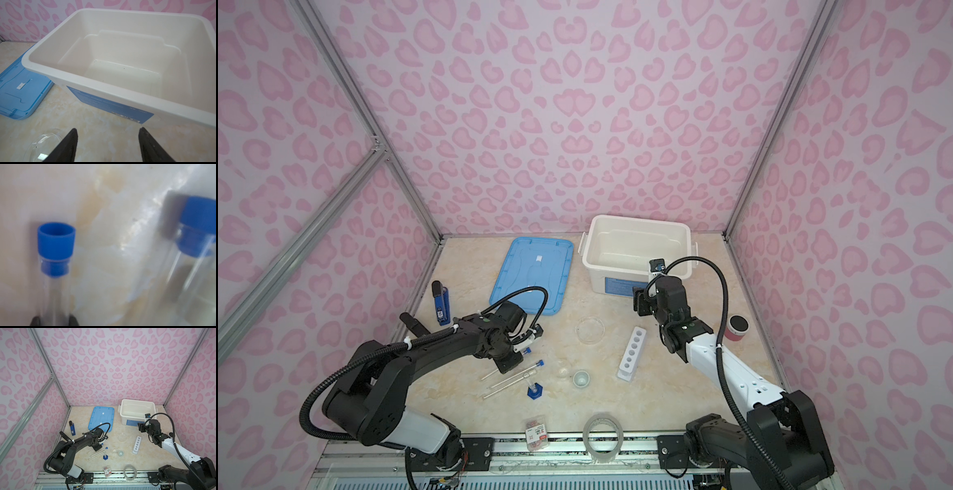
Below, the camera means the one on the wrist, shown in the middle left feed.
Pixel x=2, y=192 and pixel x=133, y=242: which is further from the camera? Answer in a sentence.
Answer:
Between pixel x=2, y=192 and pixel x=133, y=242, the greater distance from the camera belongs to pixel x=133, y=242.
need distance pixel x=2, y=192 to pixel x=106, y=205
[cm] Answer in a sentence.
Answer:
The real-world distance between pixel x=2, y=192 and pixel x=106, y=205 is approximately 4.6 cm.
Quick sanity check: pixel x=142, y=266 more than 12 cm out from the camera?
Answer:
No.
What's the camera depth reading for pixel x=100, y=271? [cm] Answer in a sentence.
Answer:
Relative to the camera, pixel x=100, y=271 sits at a depth of 8.7 cm.
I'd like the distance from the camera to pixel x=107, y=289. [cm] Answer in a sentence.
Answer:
In this image, the depth of pixel x=107, y=289 is roughly 9.2 cm.
